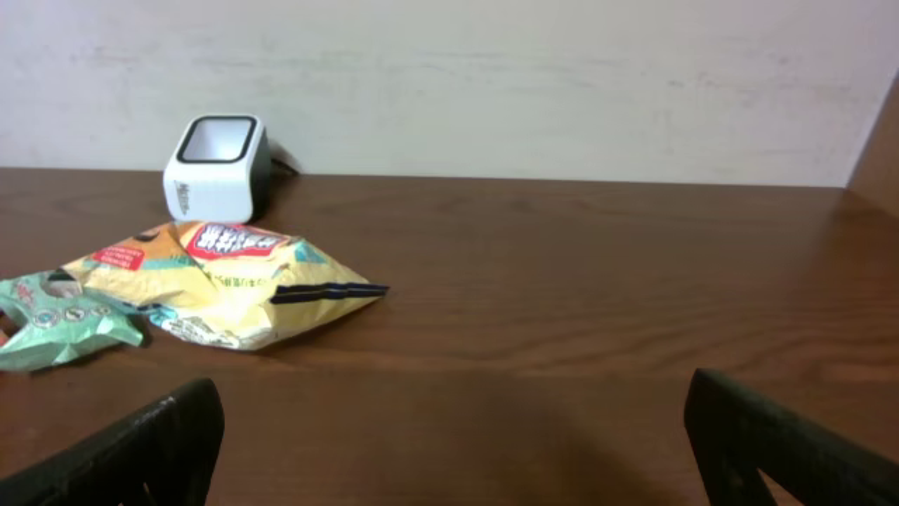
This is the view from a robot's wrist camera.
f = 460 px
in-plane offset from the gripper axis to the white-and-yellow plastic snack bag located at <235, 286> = 0.15 metres to the left, 0.09 metres down
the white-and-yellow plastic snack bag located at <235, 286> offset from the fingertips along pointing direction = 0.21 metres
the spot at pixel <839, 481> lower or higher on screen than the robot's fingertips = lower
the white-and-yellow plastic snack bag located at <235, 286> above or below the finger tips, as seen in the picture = above
